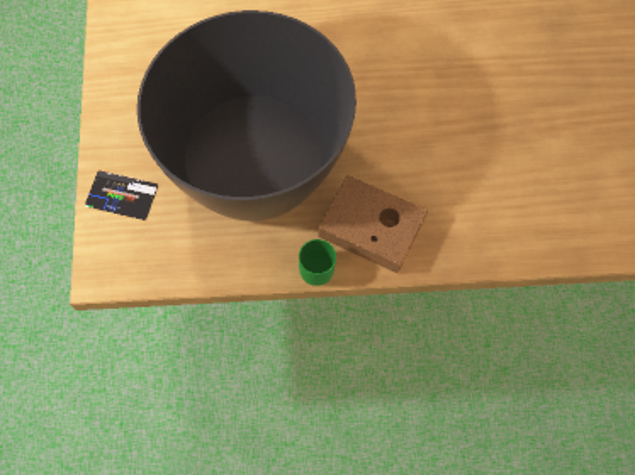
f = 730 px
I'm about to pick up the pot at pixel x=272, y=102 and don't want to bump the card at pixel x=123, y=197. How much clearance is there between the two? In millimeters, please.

36

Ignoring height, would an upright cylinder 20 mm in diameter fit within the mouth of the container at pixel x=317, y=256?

yep

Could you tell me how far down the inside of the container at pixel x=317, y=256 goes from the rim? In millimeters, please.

43

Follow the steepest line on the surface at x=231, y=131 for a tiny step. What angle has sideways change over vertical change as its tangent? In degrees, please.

90

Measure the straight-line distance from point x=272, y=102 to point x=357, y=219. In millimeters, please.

215

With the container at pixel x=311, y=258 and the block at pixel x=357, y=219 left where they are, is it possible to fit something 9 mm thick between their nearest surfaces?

yep

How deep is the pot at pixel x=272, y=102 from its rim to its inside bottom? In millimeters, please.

133

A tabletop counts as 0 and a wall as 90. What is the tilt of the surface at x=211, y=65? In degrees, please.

75

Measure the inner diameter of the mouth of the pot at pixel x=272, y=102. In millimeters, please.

245

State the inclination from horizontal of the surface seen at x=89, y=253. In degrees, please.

0

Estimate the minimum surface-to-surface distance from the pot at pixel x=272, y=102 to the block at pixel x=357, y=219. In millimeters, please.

23

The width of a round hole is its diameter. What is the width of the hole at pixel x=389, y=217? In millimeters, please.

25

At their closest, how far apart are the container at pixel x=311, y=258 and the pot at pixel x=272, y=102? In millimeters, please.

46

